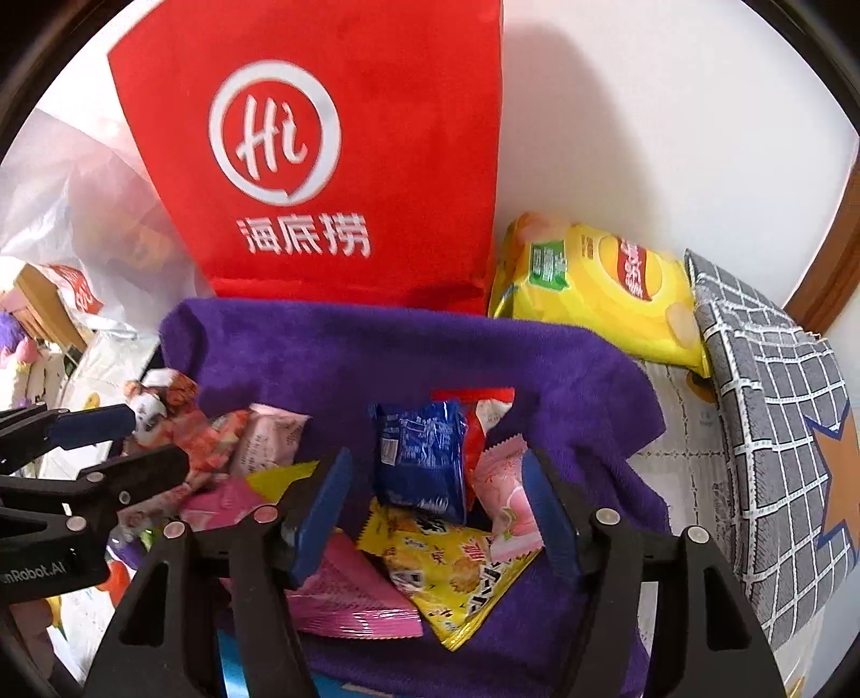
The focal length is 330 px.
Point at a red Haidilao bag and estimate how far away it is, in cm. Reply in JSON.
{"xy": [317, 146], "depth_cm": 12.5}
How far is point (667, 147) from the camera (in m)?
0.180
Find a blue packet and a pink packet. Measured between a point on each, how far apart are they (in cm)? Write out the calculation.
Blue packet: pixel (419, 444), depth ≈ 14.0 cm
Pink packet: pixel (497, 478), depth ≈ 14.2 cm
Gap in the image plane ≈ 3.9 cm
Depth gap = 14.2 - 14.0 = 0.2 cm
Straight-line distance = √(gap in the image plane² + depth gap²) = √(3.9² + 0.2²) = 3.9 cm
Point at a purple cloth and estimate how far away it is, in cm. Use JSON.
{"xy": [323, 362], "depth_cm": 22.3}
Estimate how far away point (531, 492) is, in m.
0.099
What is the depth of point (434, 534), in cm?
13.0
